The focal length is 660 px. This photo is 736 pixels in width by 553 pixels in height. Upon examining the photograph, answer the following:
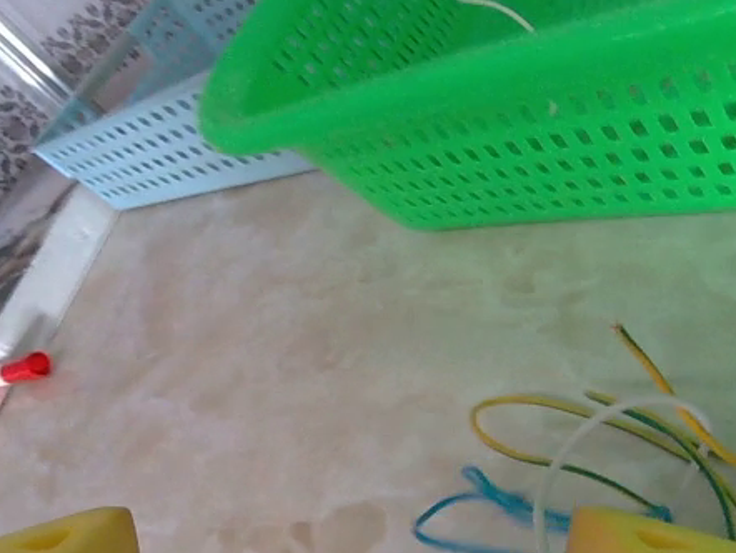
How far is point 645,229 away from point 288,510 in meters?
0.157

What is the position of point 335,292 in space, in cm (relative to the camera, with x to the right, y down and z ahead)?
(-1.5, 0.7, 29.8)

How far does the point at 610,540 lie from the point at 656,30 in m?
0.093

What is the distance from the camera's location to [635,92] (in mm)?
160

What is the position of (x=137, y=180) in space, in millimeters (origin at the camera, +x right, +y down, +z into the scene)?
(-166, -69, 469)

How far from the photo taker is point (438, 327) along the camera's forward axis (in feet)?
0.812

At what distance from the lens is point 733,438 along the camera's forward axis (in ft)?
0.537

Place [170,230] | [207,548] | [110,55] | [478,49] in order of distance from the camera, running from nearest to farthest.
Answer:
1. [478,49]
2. [207,548]
3. [170,230]
4. [110,55]

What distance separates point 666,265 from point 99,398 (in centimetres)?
30.3

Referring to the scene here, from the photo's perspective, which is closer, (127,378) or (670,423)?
(670,423)

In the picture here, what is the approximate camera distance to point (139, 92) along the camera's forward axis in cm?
55.9

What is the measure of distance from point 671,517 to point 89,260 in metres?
0.455

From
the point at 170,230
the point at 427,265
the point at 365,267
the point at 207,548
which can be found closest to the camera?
the point at 207,548

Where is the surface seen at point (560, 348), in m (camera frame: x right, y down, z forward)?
(0.061, 0.023, 0.210)

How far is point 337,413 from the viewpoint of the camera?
0.818ft

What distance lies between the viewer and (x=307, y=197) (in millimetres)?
369

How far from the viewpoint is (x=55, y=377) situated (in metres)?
0.418

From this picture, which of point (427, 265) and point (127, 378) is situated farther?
point (127, 378)

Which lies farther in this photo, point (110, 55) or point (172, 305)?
point (110, 55)

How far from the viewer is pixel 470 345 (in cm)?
23.2

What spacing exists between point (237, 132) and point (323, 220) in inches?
5.01

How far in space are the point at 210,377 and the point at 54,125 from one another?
302 millimetres

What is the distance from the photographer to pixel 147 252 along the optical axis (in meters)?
0.455
